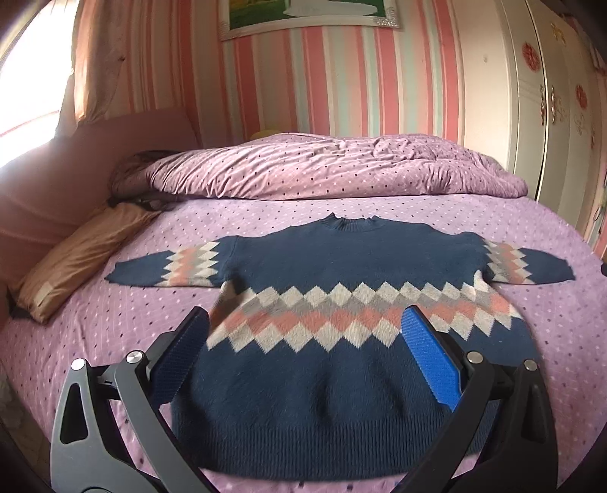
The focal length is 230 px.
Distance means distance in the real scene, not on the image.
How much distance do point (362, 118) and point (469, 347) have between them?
5.403ft

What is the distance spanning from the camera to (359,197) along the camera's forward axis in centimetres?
81.4

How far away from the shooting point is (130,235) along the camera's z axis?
0.72m

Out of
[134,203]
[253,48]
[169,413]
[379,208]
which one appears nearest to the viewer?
[169,413]

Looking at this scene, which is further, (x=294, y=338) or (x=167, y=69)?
(x=167, y=69)

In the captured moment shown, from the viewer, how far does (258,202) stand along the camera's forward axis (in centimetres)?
83.3

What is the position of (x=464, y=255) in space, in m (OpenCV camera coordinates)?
(0.357, 0.026, 0.433)

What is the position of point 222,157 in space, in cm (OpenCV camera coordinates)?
(-32.5, -34.7, 87.4)

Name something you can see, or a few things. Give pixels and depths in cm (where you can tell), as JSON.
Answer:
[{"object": "small navy sweater", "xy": [342, 266], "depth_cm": 47.6}, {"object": "rumpled purple duvet", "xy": [323, 167], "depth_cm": 81.9}, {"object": "tan pillow", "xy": [76, 258]}]

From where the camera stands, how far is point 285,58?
130.9 centimetres

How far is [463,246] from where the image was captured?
462 millimetres

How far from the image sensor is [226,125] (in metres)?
1.62

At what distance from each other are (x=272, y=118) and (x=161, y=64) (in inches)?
42.26

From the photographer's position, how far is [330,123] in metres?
1.55

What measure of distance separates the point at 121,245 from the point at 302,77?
1.54 meters

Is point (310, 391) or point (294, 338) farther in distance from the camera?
point (294, 338)

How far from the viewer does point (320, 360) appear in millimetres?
289

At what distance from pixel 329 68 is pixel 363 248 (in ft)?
4.88
